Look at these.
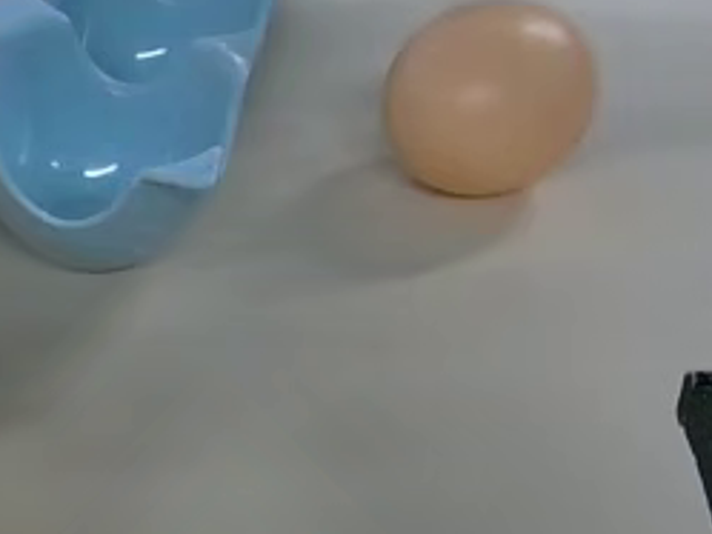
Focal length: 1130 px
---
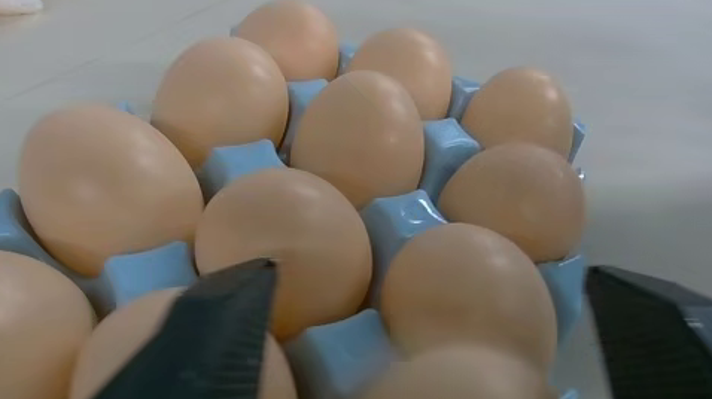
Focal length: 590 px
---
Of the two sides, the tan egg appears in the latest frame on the left.
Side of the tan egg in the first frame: right.
